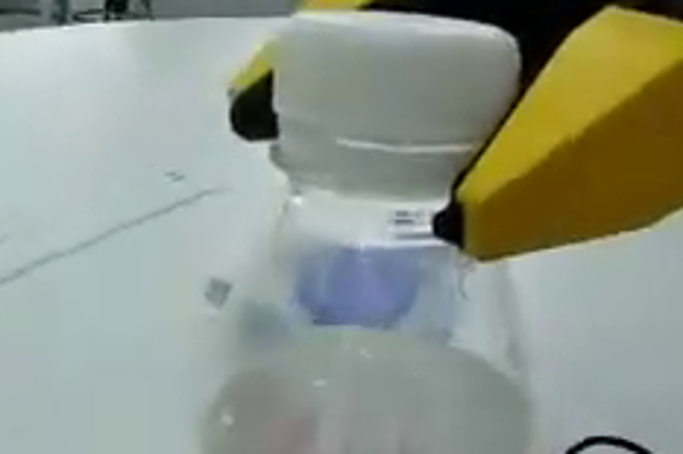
Operator: 7 cm wide hole, the white cap pass or not
a: No
b: Yes
Robot: b
Operator: What's the camera's distance to the white cap?
a: 4.2 cm
b: 7.1 cm
c: 12.1 cm
Robot: b
